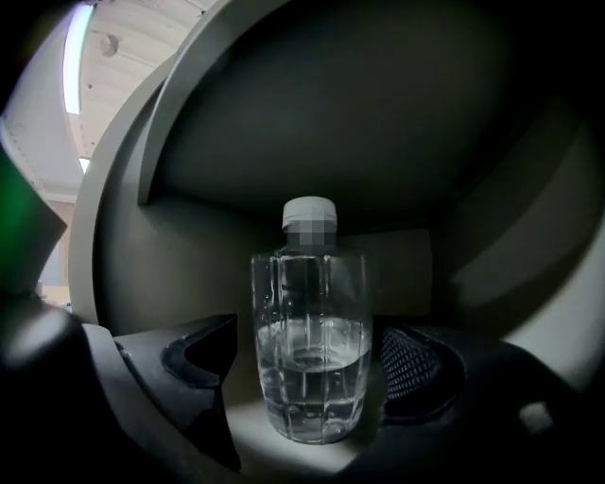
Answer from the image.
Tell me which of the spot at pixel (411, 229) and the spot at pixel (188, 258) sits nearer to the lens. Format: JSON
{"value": "spot at pixel (188, 258)"}
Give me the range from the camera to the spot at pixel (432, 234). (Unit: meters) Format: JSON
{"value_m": 0.222}
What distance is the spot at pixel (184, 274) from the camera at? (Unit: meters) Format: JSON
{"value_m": 0.132}
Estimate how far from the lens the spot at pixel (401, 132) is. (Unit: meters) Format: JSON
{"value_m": 0.059}
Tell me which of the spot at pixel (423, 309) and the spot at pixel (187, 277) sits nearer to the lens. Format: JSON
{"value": "spot at pixel (187, 277)"}
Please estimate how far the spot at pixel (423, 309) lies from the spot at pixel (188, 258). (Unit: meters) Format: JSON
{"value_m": 0.401}
